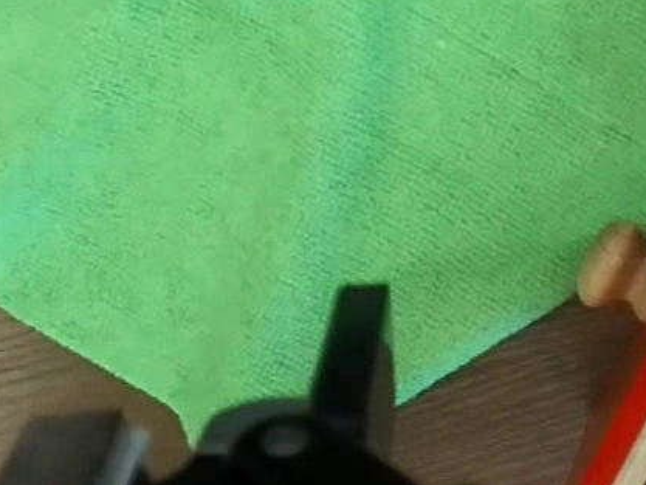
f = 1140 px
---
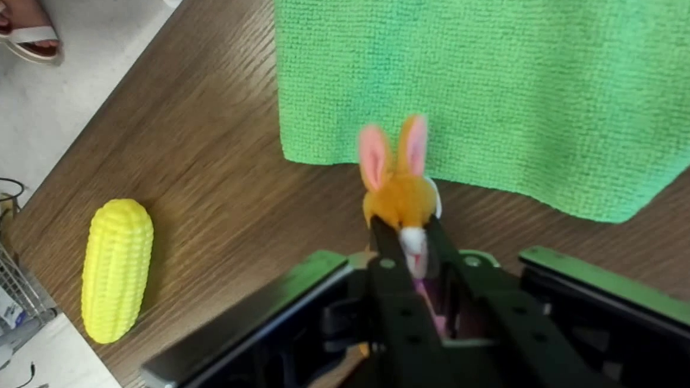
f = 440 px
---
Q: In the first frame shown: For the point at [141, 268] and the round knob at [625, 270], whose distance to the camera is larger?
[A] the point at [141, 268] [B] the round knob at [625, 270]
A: [A] the point at [141, 268]
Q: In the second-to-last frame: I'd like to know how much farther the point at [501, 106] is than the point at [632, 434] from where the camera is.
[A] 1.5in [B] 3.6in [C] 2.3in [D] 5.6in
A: [C] 2.3in
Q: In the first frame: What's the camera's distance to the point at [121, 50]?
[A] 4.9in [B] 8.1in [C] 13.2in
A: [C] 13.2in
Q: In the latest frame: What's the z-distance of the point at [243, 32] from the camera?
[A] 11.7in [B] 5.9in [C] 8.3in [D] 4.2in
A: [C] 8.3in
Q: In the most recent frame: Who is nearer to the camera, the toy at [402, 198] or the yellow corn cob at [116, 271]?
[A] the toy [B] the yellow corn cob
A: [A] the toy
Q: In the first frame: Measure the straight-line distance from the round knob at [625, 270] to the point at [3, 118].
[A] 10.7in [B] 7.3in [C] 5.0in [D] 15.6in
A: [B] 7.3in
